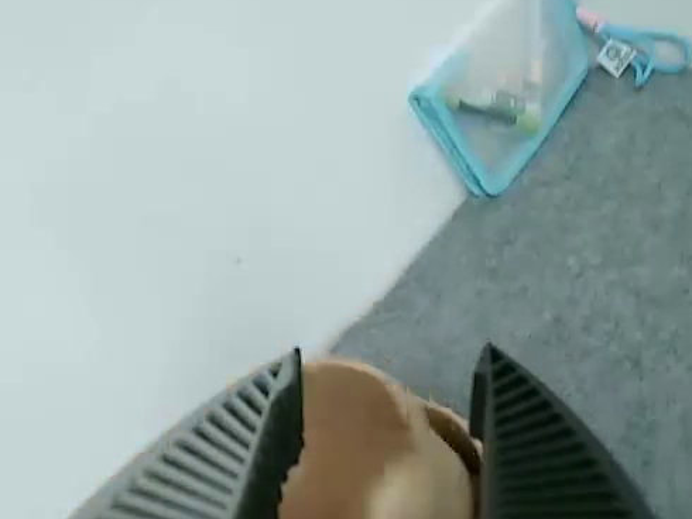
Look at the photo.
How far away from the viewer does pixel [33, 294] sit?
37cm
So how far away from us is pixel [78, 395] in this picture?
41cm
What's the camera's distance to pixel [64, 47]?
32cm
